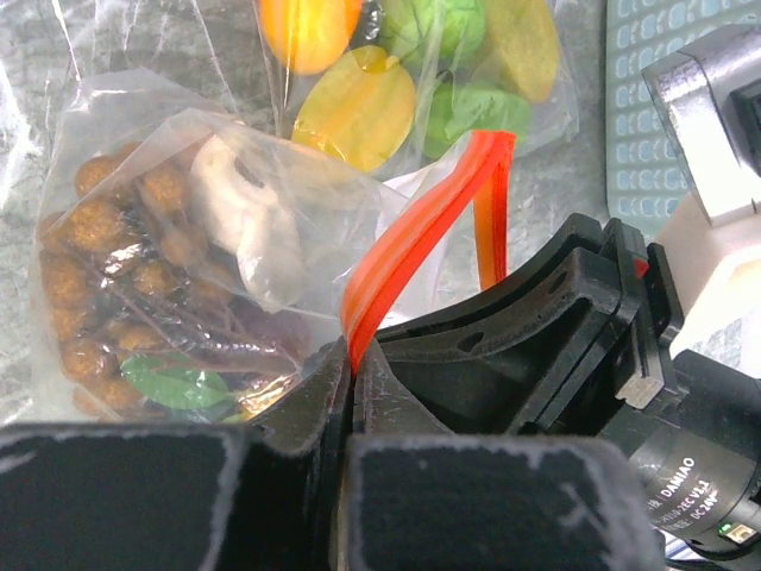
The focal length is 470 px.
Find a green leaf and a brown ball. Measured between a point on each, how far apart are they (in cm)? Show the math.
Green leaf: pixel (183, 389), depth ≈ 27.3 cm
Brown ball: pixel (62, 273), depth ≈ 25.6 cm
Difference in the image plane ≈ 9.1 cm
Depth difference = 27.3 − 25.6 = 1.7 cm
Distance = √(difference in the image plane² + depth difference²) = √(9.1² + 1.7²) = 9.3 cm
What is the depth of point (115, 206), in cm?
25.7
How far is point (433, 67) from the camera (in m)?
0.279
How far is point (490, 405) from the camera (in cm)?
14.7
